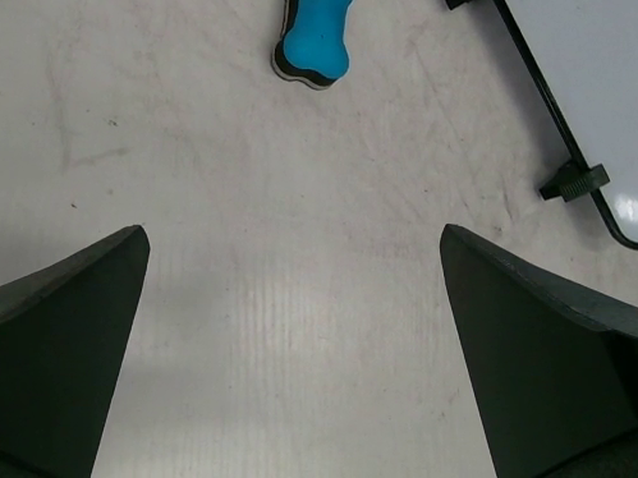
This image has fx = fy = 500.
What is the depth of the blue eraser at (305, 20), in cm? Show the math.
Actual size ~ 3.5 cm
Endpoints: (284, 17), (344, 27)
Size in pixels = sqrt((344 - 284)**2 + (27 - 17)**2) = 61 px
Distance from the camera = focal length * actual size / size in pixels = 500 * 3.5 / 61 = 28.7 cm
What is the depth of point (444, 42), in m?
0.34
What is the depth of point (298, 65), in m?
0.27
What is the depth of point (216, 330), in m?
0.24
